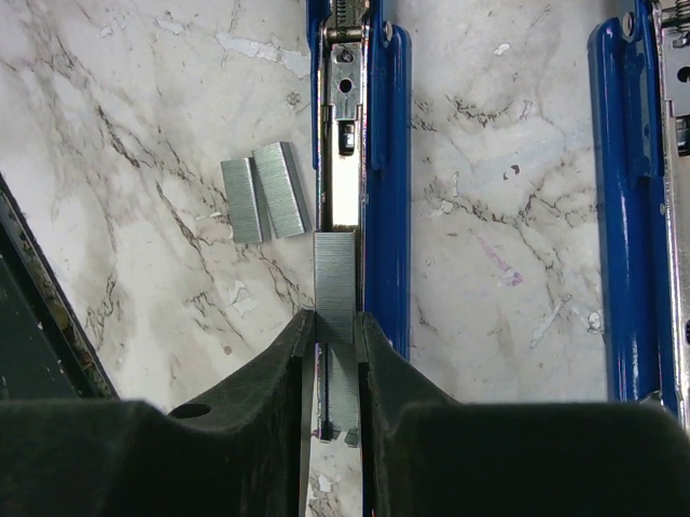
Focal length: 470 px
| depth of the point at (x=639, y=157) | 13.1cm. |
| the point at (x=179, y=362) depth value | 21.7cm. |
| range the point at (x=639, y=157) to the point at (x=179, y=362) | 19.8cm. |
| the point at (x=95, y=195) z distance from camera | 21.0cm. |
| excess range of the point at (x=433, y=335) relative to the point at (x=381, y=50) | 3.4cm. |
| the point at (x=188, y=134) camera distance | 19.1cm. |
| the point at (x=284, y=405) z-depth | 8.3cm. |
